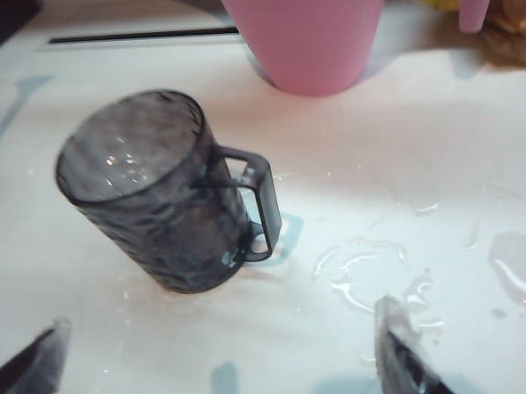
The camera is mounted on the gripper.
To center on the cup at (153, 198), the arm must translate left.
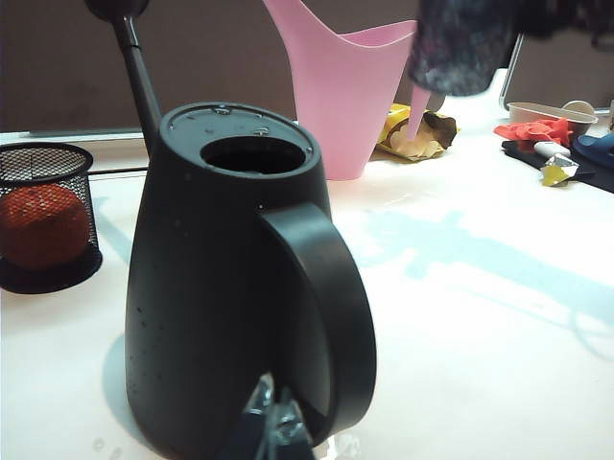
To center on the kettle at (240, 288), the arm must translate left.
